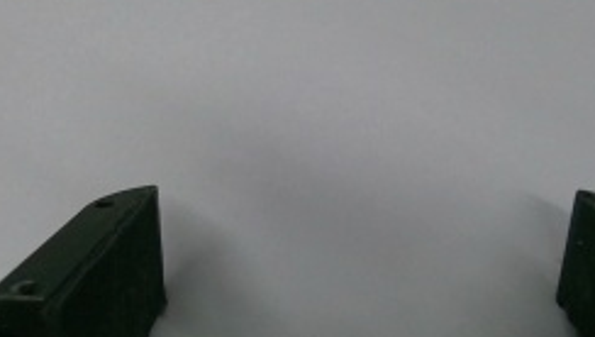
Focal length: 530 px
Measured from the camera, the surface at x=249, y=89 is 12.6cm away.
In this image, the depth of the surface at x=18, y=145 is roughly 11.9cm.
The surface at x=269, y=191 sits 11.2cm from the camera.
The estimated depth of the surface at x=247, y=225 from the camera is 10.8cm.
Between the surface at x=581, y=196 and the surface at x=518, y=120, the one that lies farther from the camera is the surface at x=518, y=120.
